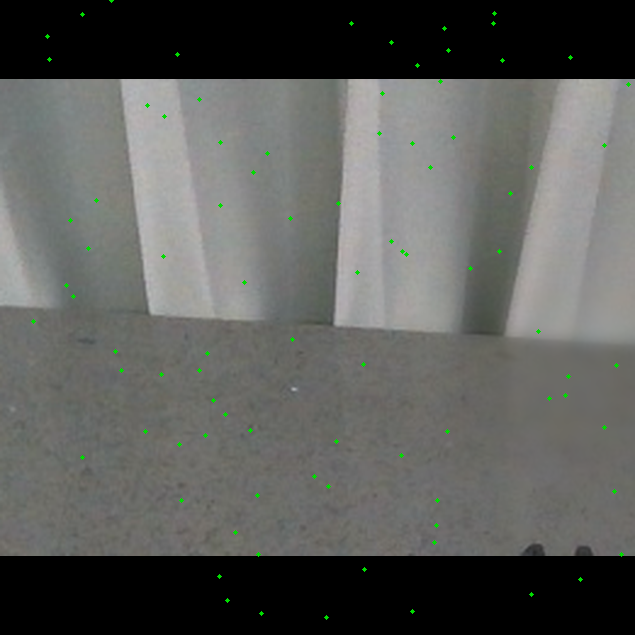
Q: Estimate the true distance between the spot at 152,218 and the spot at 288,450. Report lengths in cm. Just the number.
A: 18.8
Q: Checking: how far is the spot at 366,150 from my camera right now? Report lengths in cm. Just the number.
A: 58.3
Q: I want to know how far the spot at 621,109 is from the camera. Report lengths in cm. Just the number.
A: 56.2
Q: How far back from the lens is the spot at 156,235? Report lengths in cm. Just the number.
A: 66.0
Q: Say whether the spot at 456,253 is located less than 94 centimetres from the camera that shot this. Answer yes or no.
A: yes
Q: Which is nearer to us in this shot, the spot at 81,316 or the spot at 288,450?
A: spot at 288,450
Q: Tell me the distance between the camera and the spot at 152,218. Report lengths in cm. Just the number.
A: 65.4
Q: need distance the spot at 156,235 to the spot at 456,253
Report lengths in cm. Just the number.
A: 19.6
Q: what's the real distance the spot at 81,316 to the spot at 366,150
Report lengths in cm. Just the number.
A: 25.5
